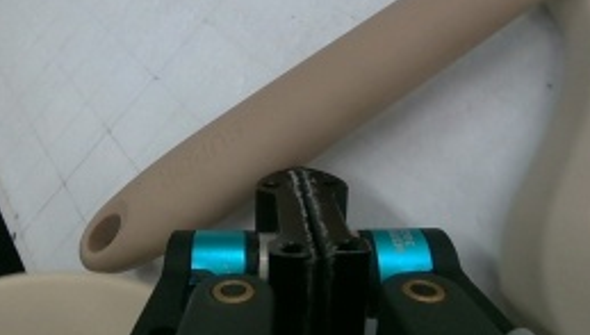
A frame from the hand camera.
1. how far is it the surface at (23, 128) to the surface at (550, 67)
6.9 inches
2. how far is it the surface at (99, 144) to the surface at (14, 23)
4.2 inches
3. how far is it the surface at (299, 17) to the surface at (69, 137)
3.6 inches
